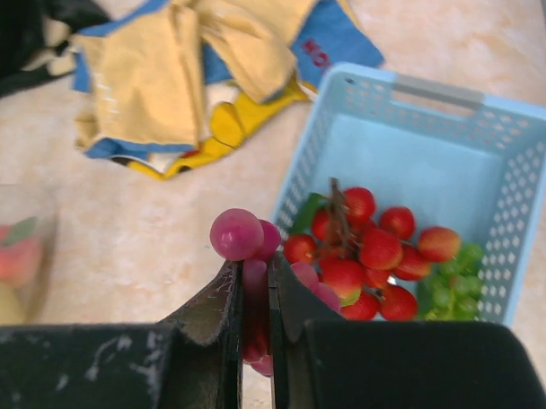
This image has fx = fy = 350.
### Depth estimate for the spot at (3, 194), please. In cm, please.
It's 47.8cm away.

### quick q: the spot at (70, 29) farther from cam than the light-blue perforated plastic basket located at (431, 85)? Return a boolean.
True

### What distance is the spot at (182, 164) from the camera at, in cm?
42.6cm from the camera.

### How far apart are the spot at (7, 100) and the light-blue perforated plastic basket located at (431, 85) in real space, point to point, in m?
That's roughly 0.574m.

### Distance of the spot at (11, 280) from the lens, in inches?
Looks like 17.4in.

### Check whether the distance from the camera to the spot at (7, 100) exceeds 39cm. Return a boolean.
True

